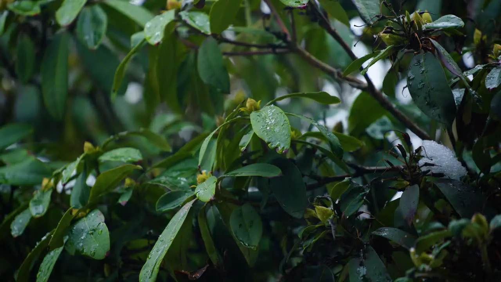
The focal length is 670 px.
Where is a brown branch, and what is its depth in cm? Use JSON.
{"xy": [343, 176], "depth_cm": 90.6}
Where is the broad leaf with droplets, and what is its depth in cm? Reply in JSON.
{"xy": [431, 88], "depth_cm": 77.3}
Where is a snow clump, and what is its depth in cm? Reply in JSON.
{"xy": [441, 160], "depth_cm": 83.1}
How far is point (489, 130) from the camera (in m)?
0.82
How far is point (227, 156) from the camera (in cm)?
90.8
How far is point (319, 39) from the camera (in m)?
1.20
